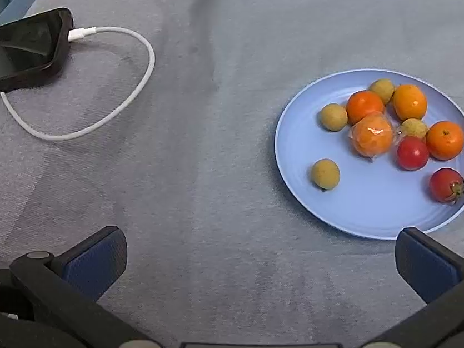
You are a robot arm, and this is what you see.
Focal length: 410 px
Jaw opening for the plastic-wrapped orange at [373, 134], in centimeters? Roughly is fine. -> 4 cm
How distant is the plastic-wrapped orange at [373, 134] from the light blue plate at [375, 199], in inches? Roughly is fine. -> 2 in
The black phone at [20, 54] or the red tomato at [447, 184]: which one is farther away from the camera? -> The red tomato
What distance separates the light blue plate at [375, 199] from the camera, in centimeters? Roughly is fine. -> 35 cm
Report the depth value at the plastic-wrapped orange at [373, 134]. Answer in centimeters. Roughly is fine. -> 37 cm
